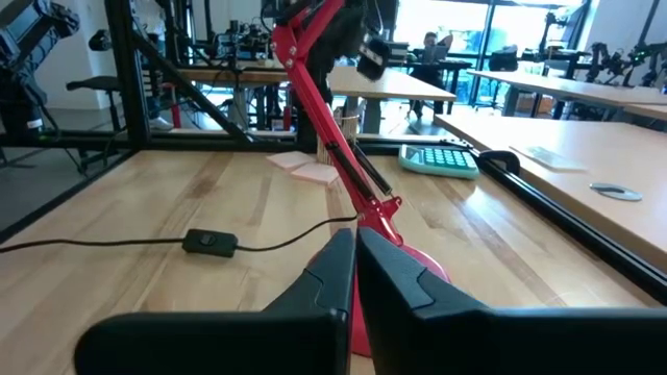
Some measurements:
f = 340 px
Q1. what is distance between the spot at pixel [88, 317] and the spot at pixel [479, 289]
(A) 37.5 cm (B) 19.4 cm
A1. (A)

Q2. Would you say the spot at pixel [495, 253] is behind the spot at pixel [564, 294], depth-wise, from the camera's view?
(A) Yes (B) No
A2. (A)

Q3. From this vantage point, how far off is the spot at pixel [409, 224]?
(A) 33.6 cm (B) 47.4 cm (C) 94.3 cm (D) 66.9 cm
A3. (B)

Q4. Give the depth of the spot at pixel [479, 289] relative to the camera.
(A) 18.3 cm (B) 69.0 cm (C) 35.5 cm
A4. (C)

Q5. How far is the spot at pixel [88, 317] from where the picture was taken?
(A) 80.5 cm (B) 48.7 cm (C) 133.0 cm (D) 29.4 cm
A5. (D)

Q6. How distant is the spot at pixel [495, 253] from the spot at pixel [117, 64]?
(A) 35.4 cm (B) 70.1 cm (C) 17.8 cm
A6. (B)

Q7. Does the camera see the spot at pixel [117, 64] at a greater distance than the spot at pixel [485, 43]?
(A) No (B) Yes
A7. (A)

